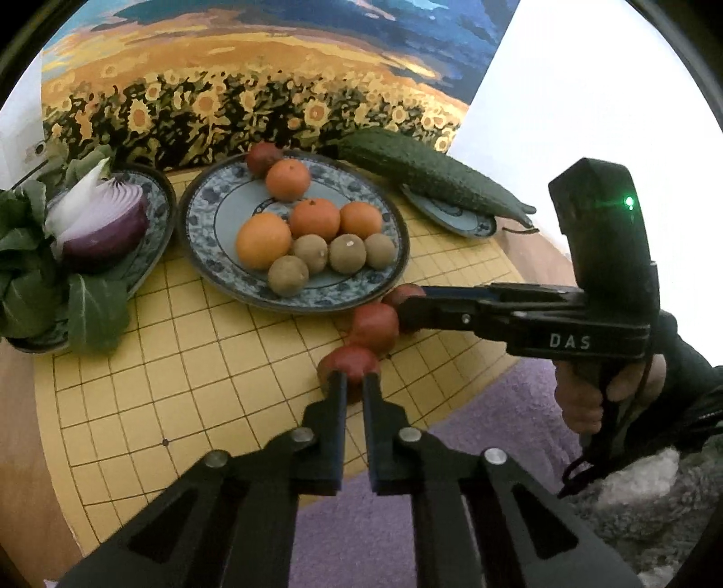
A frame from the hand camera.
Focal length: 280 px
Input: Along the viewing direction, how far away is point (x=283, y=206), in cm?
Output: 20.7 cm
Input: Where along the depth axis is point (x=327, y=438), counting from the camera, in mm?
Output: 78 mm
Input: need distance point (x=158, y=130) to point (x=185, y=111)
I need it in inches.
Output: 1.1 in
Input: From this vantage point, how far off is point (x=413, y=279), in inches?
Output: 8.7 in
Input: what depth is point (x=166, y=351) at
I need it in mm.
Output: 129 mm
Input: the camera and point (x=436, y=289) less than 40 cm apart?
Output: yes
